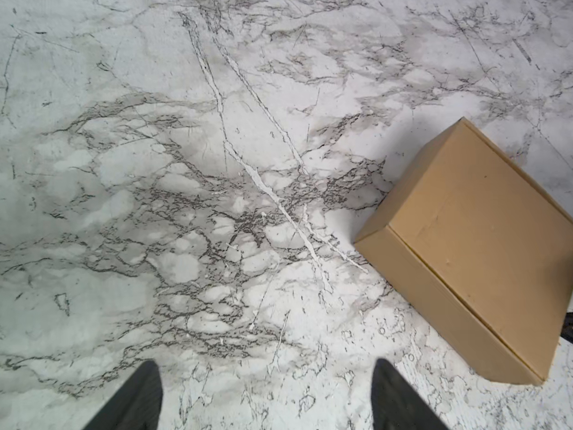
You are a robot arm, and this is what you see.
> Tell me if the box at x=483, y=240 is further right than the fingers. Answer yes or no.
yes
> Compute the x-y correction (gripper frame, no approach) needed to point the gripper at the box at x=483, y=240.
right by 6.8 in; down by 2.0 in
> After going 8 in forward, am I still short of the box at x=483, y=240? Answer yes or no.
no
